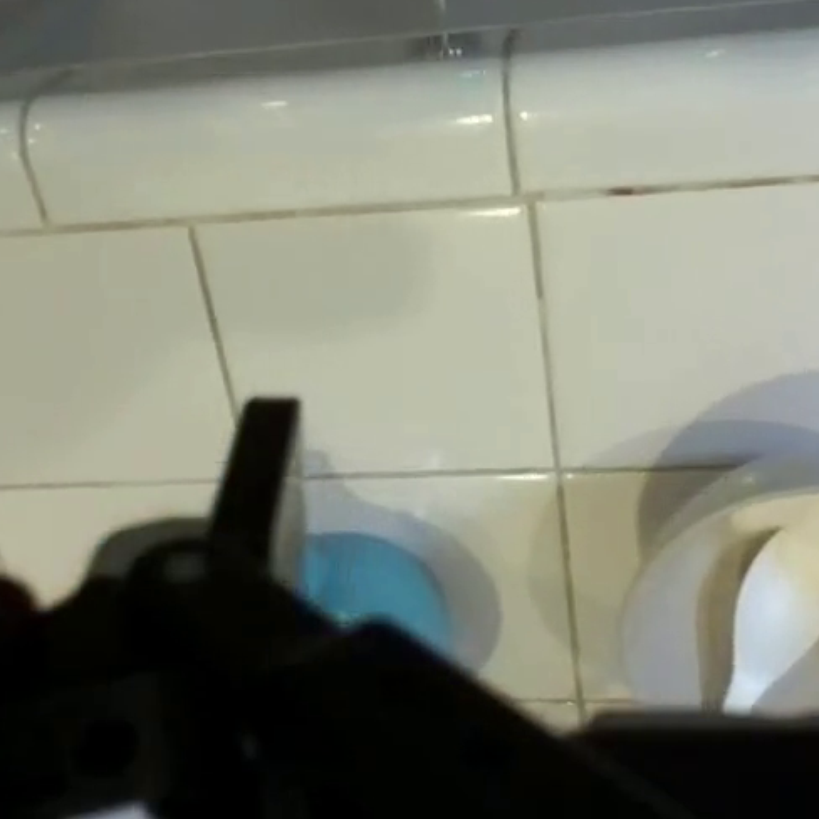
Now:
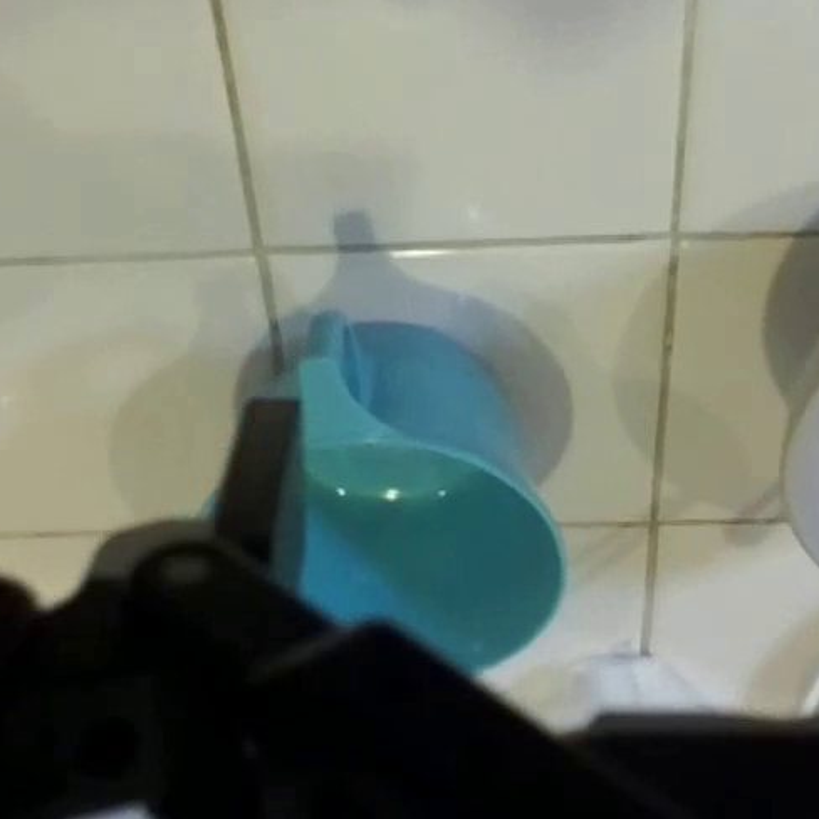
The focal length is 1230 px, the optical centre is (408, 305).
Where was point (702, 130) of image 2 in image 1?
[564, 393]
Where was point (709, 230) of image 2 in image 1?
[583, 465]
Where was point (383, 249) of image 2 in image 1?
[340, 478]
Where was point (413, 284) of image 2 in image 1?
[366, 504]
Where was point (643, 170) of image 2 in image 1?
[525, 421]
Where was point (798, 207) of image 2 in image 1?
[647, 448]
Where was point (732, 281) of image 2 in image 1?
[607, 504]
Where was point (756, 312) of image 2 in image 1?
[631, 529]
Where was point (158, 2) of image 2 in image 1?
[170, 307]
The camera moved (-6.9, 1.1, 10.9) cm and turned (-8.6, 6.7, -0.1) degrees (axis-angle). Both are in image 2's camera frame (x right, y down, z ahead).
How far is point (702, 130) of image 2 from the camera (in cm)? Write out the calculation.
Same point in image 1: (564, 393)
Lens distortion: small
Corrected for the turn = (564, 393) rotated by (8.6, -6.7, 0.1) degrees = (419, 208)
Disparity in x = 419 − 702 = -283 px
Pixels from centre = 419 − 408 = 11 px
Depth = (focal length × move right − pixels from centre × move ahead) / disparity = (1230 × (-6.9) − 11 × 10.9) / (-283) = (-8487 − 119.9) / (-283) = -8606.9 / (-283) = 30.4 cm
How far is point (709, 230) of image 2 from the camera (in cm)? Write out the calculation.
Same point in image 1: (583, 465)
Lens distortion: small
Corrected for the turn = (583, 465) rotated by (8.6, -6.7, 0.1) degrees = (437, 279)
Disparity in x = 437 − 709 = -272 px
Pixels from centre = 437 − 408 = 29 px
Depth = (focal length × move right − pixels from centre × move ahead) / disparity = (1230 × (-6.9) − 29 × 10.9) / (-272) = (-8487 − 316.1) / (-272) = -8803.1 / (-272) = 32.4 cm
